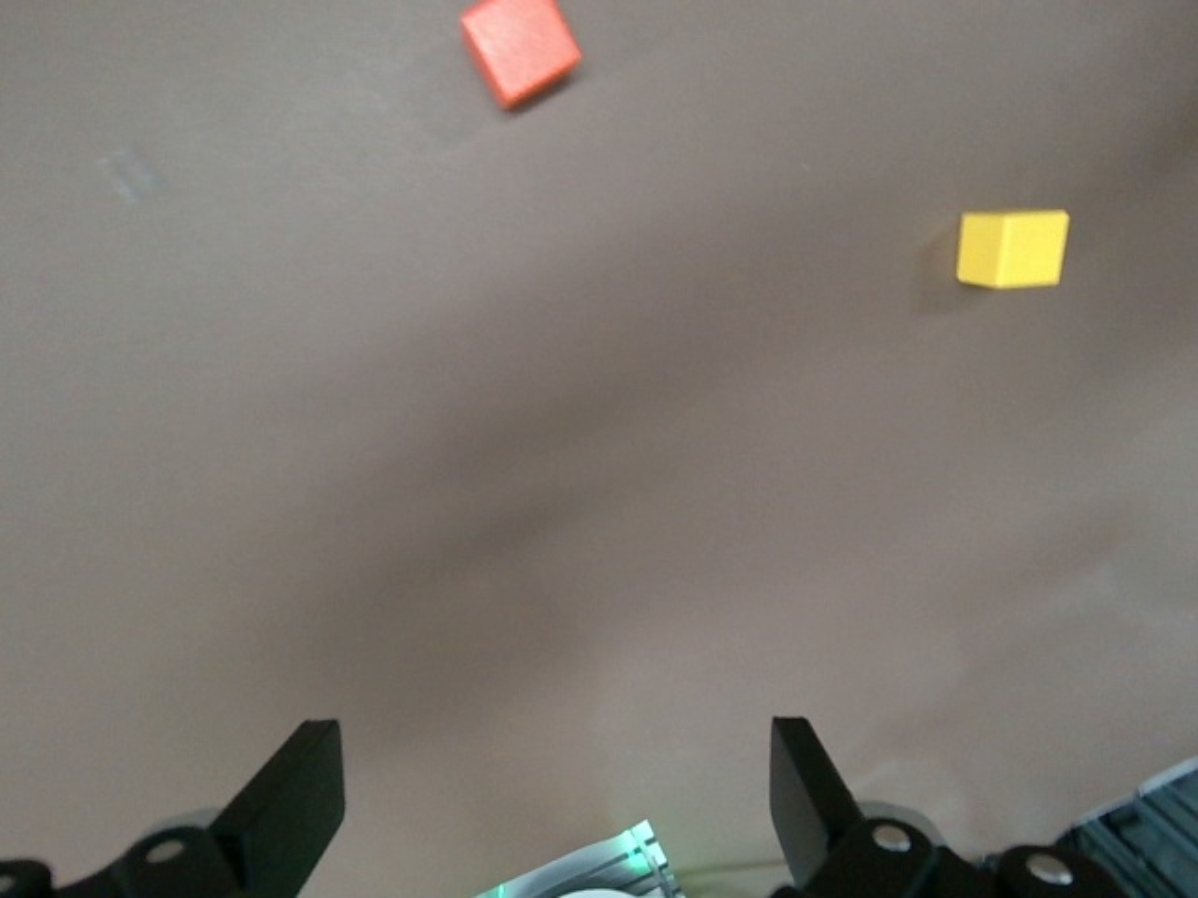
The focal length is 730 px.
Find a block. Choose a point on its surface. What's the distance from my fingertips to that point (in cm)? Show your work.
Where the fingertips would meet: pixel (559, 731), depth ≈ 16.4 cm
Block: pixel (1013, 247), depth ≈ 49.9 cm
Forward = object depth − fingertip depth = 49.9 − 16.4 = 33.5 cm
Right of the fingertips ≈ 29.4 cm
Down from the fingertips ≈ -20.7 cm
Distance = √(forward² + right² + down²) = √(33.5² + 29.4² + (-20.7)²) = 49.1 cm
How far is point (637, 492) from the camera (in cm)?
55.6
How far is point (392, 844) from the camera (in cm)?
62.4
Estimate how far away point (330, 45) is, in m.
0.421
